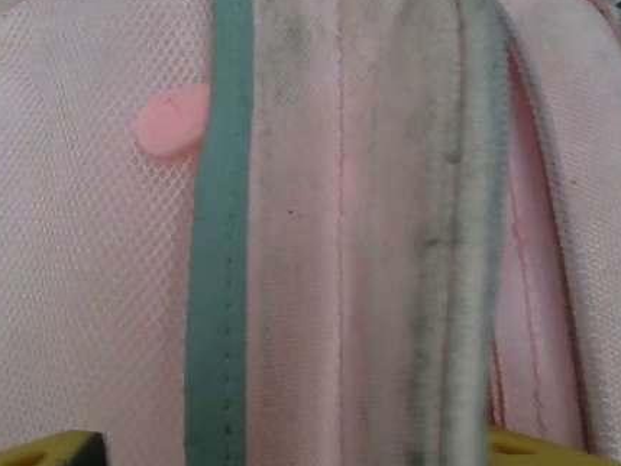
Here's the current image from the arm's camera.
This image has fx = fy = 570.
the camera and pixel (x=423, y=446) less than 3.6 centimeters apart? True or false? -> false
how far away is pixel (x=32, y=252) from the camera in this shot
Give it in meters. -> about 0.13 meters
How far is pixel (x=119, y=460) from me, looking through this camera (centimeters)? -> about 11 centimeters
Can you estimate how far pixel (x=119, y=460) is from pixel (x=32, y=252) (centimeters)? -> about 5 centimeters
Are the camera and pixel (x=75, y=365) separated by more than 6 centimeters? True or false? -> true
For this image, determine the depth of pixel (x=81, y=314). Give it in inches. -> about 5 inches
